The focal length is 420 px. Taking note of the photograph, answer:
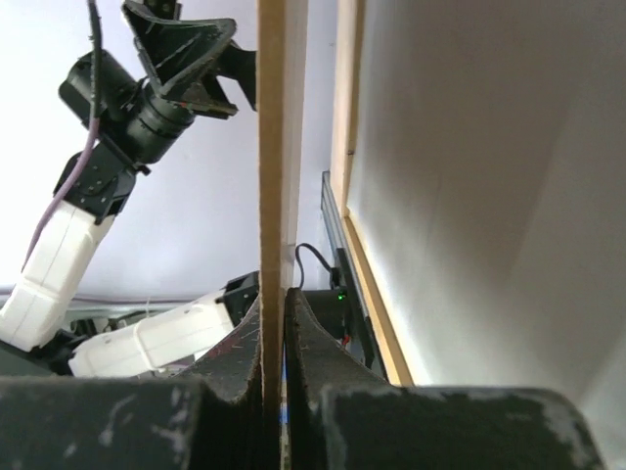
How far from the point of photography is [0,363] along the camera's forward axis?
17.52 inches

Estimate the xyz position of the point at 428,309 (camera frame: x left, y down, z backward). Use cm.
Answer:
(-7.4, 4.8, -27.5)

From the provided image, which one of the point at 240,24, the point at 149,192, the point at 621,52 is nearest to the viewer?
the point at 621,52

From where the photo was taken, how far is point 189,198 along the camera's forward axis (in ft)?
2.468

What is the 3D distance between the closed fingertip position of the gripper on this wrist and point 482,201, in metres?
0.110

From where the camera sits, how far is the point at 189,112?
0.428 meters

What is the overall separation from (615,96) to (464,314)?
0.426ft

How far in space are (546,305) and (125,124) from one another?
16.91 inches

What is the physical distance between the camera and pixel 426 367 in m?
0.282

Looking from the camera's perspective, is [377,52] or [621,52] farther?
[377,52]

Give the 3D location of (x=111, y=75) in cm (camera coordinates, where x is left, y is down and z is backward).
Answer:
(21.1, -16.6, -43.2)

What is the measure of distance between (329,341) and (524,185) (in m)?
0.114

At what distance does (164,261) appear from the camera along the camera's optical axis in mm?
822

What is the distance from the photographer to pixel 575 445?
0.032 meters

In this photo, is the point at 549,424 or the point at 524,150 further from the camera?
the point at 524,150

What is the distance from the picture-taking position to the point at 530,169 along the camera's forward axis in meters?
0.163

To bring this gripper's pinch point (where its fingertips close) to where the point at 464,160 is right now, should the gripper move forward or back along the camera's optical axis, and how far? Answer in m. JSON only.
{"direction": "forward", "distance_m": 0.069}

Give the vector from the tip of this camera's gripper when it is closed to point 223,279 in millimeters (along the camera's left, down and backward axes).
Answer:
(175, 70, -717)

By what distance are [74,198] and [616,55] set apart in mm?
469

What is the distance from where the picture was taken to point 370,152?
428 mm

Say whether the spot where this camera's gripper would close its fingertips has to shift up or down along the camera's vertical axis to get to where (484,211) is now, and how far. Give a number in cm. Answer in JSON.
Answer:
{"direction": "up", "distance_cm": 3.3}

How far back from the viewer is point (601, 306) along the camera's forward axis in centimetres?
13.1

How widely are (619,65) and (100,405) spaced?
14.8 centimetres

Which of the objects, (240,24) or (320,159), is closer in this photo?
(240,24)

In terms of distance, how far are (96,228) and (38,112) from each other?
0.323 metres

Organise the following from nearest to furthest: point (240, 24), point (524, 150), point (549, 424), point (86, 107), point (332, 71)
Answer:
point (549, 424), point (524, 150), point (86, 107), point (240, 24), point (332, 71)

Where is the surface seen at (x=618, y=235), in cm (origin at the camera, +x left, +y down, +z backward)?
(-8.7, 0.0, -12.3)
